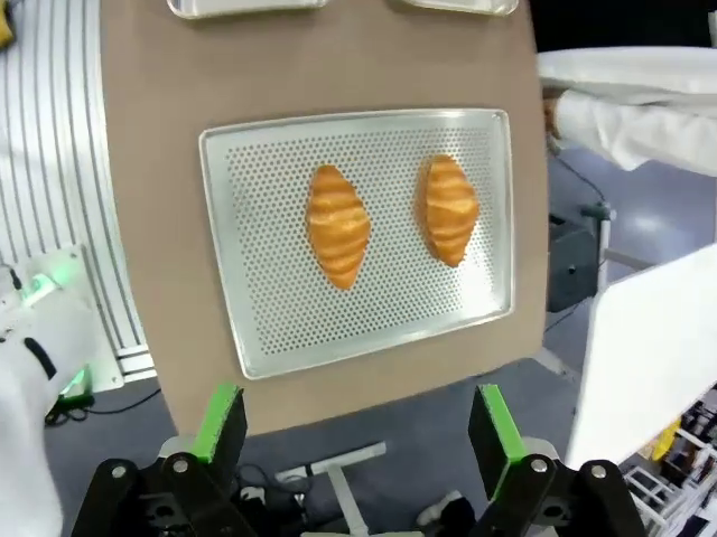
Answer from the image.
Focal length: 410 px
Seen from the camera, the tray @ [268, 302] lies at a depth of 49.2 centimeters.
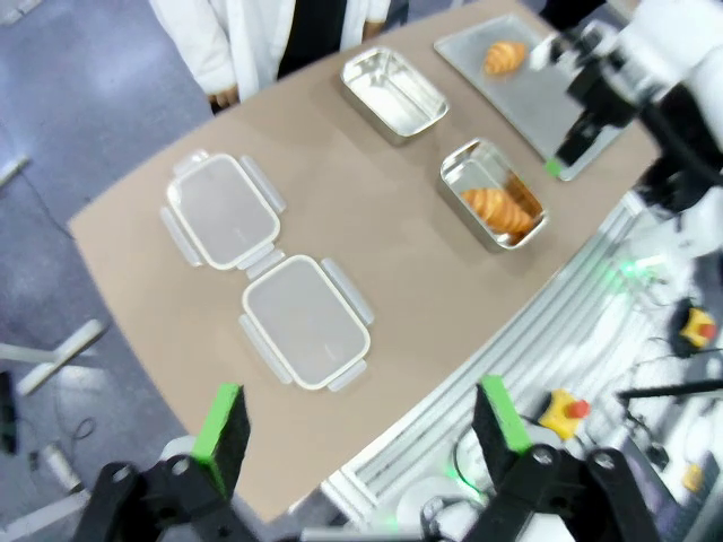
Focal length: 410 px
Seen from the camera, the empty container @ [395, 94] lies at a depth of 73.1 centimeters.
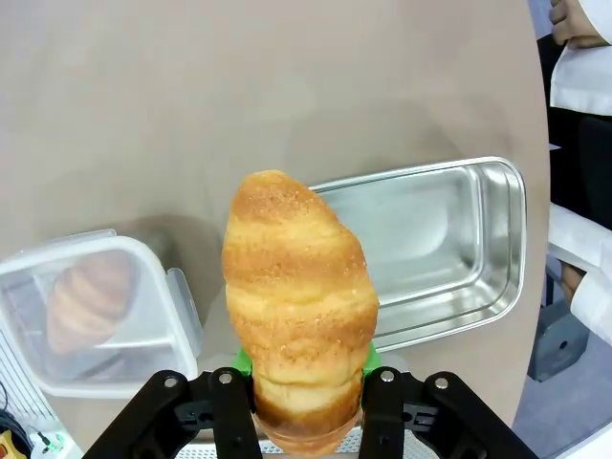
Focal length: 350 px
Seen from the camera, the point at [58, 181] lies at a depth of 24.6 centimeters.
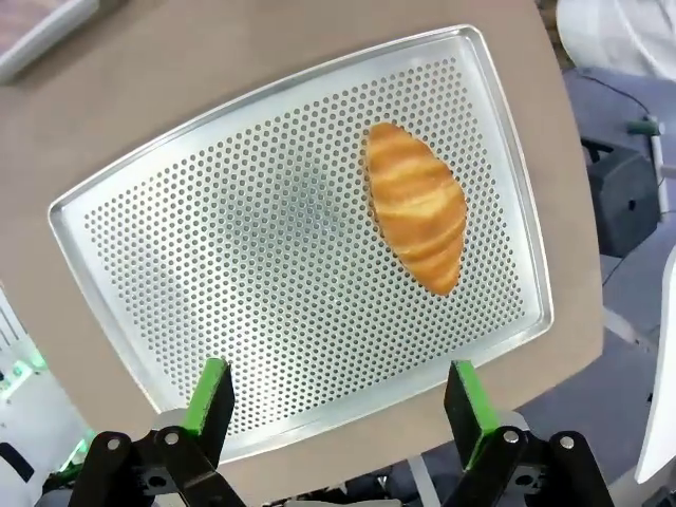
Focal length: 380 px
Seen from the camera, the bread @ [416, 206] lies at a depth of 26.7 centimeters.
